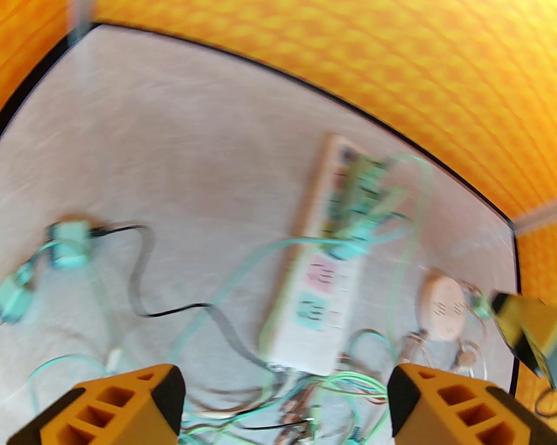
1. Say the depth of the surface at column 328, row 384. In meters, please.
0.300
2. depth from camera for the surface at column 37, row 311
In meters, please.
0.204
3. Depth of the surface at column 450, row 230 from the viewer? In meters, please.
0.480
